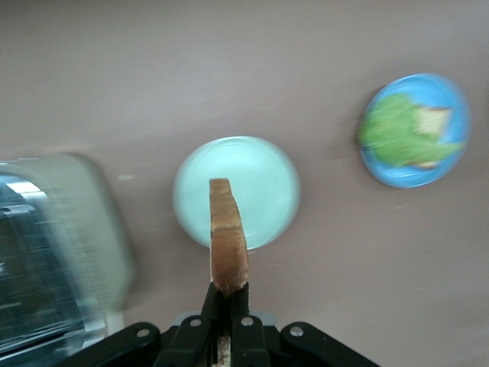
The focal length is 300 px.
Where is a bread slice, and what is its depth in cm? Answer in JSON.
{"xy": [228, 241], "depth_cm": 14.7}
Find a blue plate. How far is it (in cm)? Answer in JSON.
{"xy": [429, 89], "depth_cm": 53.1}
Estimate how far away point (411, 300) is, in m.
0.622
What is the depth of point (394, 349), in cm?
64.0
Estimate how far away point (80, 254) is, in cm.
34.9
